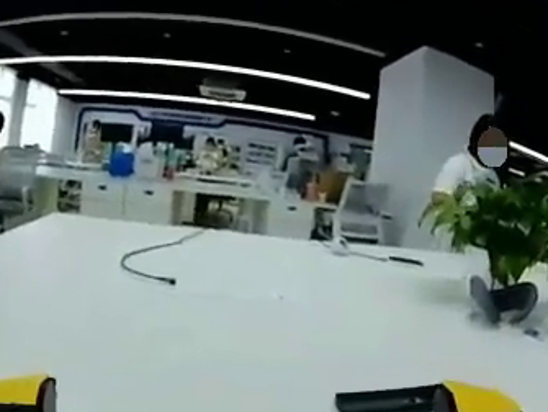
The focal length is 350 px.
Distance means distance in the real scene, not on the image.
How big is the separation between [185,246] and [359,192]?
7.484 feet

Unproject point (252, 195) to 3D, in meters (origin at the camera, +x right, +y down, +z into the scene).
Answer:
(-0.183, -0.091, 2.993)

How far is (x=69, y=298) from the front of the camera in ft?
1.53

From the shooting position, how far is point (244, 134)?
200.33 inches

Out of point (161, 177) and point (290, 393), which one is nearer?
point (290, 393)

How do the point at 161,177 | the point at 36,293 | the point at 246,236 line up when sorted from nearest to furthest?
1. the point at 36,293
2. the point at 246,236
3. the point at 161,177

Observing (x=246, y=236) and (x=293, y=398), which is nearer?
(x=293, y=398)

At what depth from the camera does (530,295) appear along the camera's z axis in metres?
0.58

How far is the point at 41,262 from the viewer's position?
1.926 feet

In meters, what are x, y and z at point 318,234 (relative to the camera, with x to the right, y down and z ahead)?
(0.383, 0.247, 2.978)

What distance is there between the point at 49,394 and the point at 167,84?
532.9cm

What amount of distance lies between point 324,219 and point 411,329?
96.26 inches

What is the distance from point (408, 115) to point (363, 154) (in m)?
1.78

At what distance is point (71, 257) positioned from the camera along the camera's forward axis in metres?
0.65

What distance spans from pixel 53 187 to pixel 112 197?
72.2 cm

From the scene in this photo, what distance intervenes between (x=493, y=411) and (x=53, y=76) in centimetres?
601.3

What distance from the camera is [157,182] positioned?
122.74 inches

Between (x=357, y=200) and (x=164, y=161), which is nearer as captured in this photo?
(x=357, y=200)

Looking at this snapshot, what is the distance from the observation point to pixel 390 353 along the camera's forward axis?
45.6 cm

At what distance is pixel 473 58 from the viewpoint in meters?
3.02

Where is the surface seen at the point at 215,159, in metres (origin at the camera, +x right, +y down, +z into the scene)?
(-0.861, -0.687, 5.014)

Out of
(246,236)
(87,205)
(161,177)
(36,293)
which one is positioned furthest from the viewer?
(161,177)

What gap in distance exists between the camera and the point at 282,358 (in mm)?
417
